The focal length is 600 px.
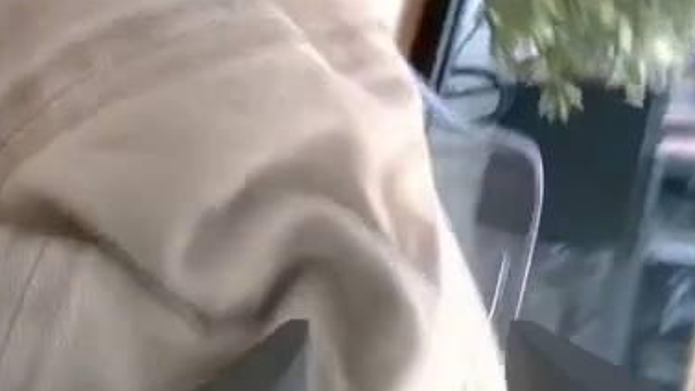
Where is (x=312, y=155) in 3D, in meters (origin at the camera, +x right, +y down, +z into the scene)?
(-0.007, -0.008, 0.118)

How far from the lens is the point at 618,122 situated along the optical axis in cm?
221.5

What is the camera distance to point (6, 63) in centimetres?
10.7

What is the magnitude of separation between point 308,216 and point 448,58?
279 millimetres

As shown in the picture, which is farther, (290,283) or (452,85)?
(452,85)

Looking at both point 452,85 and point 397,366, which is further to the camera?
point 452,85

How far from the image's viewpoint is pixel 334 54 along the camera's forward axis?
127 millimetres

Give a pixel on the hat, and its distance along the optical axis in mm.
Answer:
(177, 185), 109 mm

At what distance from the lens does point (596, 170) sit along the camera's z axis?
2236 mm

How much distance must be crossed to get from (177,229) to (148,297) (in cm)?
1.4

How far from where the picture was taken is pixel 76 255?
10.6 centimetres

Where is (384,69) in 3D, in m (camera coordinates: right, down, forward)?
(0.008, -0.028, 0.135)

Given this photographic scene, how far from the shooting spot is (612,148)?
7.280ft

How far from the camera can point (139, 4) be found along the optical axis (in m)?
0.11

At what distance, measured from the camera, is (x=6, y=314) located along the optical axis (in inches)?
3.93

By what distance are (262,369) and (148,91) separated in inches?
2.17

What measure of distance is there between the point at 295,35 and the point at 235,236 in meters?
0.04

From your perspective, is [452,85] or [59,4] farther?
[452,85]
